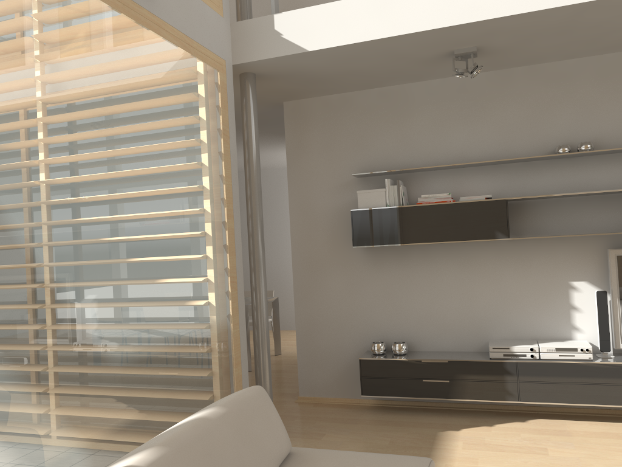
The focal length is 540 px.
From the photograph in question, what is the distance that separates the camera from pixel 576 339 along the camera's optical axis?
4106 millimetres

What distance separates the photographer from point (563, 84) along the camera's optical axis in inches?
163

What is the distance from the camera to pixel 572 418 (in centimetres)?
401

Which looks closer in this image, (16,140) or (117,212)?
(16,140)

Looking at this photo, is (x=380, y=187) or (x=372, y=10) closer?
(x=372, y=10)

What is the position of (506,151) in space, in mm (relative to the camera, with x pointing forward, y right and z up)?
(4270, 1553, 652)

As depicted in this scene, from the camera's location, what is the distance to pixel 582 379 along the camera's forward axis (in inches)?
150

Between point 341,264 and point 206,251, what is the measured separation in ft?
5.41

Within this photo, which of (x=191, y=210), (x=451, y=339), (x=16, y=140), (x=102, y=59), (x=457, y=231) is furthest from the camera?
(x=451, y=339)

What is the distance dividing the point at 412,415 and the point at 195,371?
1.98 metres

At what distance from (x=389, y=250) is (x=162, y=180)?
2.24 metres

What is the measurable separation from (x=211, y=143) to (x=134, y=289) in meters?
1.21

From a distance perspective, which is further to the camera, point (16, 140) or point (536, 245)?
point (536, 245)

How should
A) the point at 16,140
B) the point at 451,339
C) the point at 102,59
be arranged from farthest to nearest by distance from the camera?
the point at 451,339 → the point at 102,59 → the point at 16,140

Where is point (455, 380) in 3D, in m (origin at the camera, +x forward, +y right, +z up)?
(4.10, 1.10, -1.12)

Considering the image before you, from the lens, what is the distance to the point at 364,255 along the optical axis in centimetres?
464

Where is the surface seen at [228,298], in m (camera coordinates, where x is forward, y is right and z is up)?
(3.58, -0.55, -0.43)

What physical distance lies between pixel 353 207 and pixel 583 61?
6.90ft

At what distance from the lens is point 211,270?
3388 millimetres

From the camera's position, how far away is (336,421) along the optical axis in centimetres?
422

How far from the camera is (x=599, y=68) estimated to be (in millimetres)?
4059

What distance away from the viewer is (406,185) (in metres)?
4.53

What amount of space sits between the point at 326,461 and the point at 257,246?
7.03 ft
